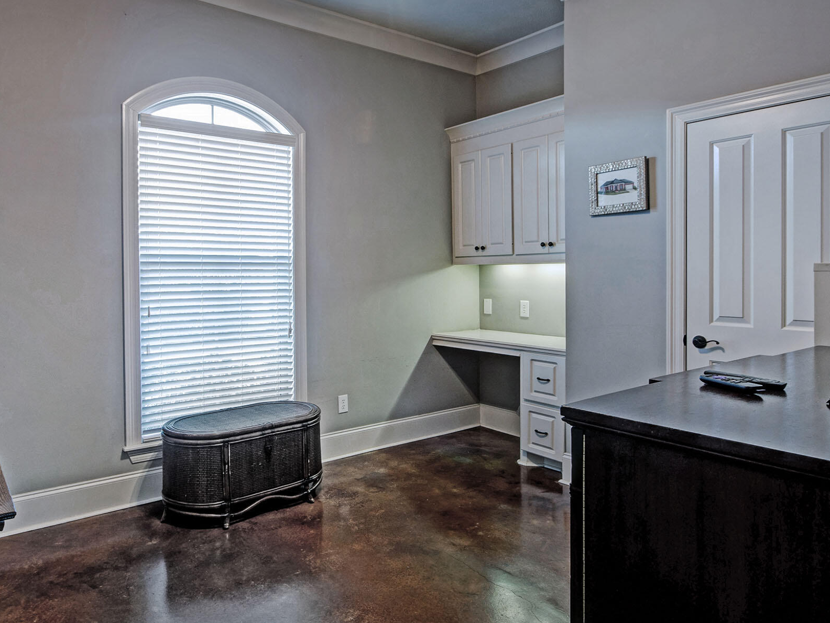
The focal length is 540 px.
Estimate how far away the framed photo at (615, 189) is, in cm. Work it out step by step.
Edges: (588, 186), (647, 186)
Real span parallel to the image plane ≈ 32.0 cm
Span in pixels = 647 − 588 = 59 px
Depth = focal length × real span / span in pixels = 540 × 32.0 / 59 = 292.9 cm
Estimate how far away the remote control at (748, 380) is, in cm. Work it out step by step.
Edges: (699, 376), (784, 389)
Real span parallel to the image plane ≈ 23.4 cm
Span in pixels = √((784 − 699)² + (389 − 376)²) = 86 px
Depth = focal length × real span / span in pixels = 540 × 23.4 / 86 = 146.9 cm
